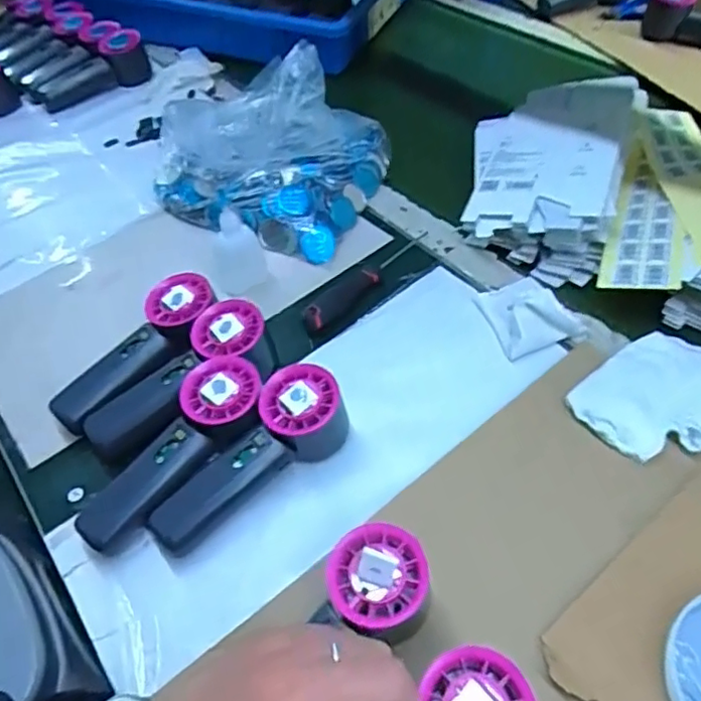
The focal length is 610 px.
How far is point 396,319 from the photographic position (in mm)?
539

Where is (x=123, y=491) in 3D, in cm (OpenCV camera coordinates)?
(-15.6, 9.6, 41.8)

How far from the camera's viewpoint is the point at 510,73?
5.064 feet

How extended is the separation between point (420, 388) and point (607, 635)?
0.687 ft

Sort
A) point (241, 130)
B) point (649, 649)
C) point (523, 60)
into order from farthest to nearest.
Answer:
point (523, 60)
point (241, 130)
point (649, 649)

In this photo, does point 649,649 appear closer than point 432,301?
Yes

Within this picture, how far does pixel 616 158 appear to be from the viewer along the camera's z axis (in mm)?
579

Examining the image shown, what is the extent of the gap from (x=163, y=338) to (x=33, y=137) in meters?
0.509

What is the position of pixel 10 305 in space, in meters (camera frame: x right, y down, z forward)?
(-0.334, -0.044, 0.599)

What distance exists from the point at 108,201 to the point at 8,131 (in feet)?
0.901

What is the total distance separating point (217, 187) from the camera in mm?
632

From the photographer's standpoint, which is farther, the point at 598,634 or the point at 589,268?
the point at 589,268

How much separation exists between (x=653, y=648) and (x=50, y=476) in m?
0.423

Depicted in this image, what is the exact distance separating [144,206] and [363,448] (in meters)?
0.392

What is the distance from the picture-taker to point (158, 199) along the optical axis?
26.12 inches

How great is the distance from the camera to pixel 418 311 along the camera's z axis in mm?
543

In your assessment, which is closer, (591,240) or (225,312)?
(225,312)

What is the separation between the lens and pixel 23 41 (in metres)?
0.923

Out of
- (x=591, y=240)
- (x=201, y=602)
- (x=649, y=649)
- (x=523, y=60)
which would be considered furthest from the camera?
(x=523, y=60)

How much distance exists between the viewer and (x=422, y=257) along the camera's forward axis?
0.589 metres

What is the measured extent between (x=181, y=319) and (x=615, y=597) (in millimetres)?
362

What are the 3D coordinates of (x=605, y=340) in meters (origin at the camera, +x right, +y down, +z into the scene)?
(0.210, -0.008, 0.501)

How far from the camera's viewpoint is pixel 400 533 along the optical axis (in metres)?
0.355
